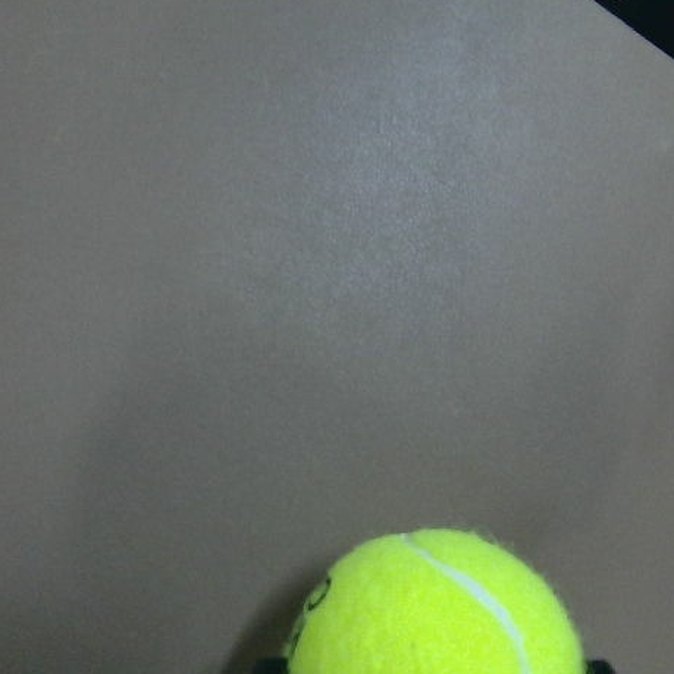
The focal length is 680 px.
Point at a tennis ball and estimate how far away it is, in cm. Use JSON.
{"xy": [426, 601], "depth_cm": 13.8}
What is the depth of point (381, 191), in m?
0.23
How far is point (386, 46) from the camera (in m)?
0.24
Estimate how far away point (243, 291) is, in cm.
21.5
